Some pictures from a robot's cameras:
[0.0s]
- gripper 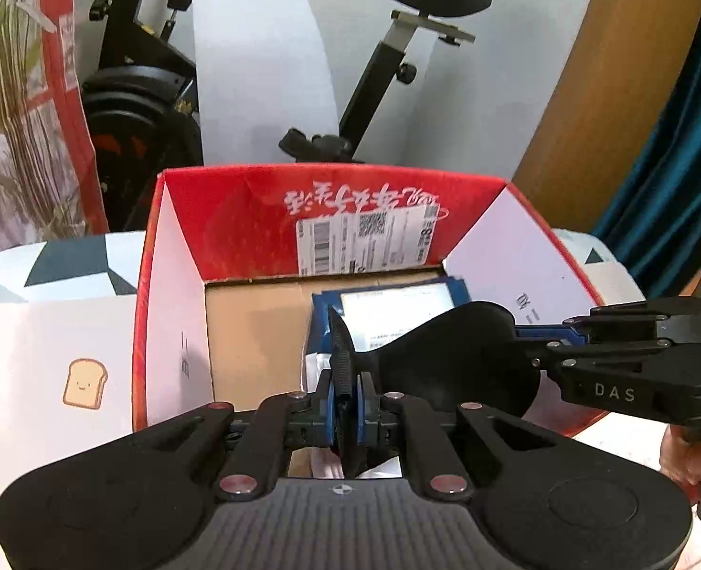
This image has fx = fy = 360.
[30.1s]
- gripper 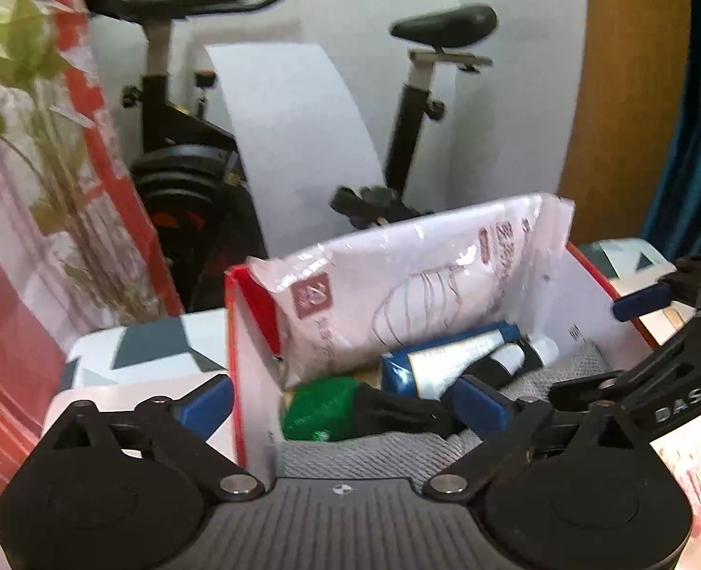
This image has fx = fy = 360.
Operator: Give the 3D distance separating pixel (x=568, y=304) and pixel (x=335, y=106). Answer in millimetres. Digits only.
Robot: 706
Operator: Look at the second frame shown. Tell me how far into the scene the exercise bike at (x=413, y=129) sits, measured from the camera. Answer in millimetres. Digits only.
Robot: 788
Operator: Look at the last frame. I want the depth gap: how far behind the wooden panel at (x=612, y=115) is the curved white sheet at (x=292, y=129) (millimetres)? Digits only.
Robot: 242
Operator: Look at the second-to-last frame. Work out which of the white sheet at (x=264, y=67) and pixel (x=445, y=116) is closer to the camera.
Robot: white sheet at (x=264, y=67)
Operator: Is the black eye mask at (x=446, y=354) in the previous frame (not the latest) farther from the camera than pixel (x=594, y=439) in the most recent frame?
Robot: Yep
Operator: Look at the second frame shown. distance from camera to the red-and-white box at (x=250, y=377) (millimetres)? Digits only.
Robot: 234
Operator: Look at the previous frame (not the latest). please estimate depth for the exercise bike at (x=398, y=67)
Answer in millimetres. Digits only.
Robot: 698
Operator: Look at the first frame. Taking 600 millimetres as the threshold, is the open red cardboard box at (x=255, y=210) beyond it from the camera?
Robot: Nope
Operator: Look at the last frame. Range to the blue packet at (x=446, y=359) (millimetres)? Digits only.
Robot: 300
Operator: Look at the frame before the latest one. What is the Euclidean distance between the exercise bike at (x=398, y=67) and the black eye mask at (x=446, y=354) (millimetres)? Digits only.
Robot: 725
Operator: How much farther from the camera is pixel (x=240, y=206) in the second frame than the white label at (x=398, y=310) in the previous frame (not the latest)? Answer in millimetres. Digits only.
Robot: 516
